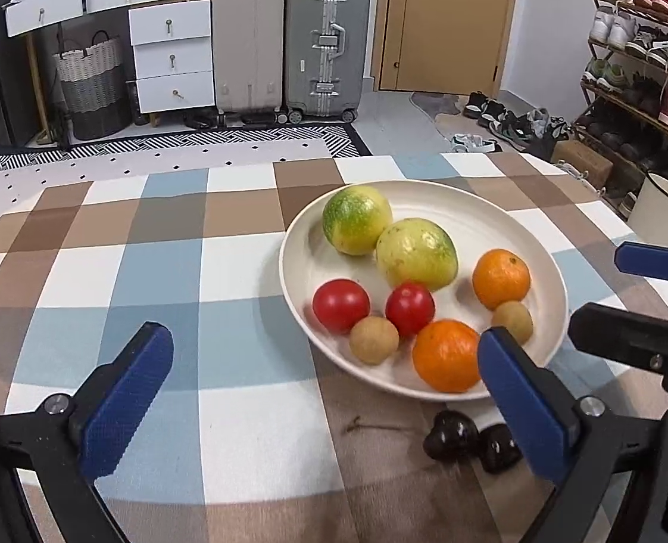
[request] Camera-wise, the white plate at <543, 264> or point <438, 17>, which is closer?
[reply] the white plate at <543, 264>
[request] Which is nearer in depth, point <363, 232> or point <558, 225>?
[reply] point <363, 232>
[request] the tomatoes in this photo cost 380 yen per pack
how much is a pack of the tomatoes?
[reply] 380 yen
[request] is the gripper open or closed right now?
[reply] it's open, with a wide gap between the blue pads.
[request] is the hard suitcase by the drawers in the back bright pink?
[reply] no, there's no bright pink one, the suitcases there are grey.
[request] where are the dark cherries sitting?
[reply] they're on the checkered tablecloth, next to the plate.
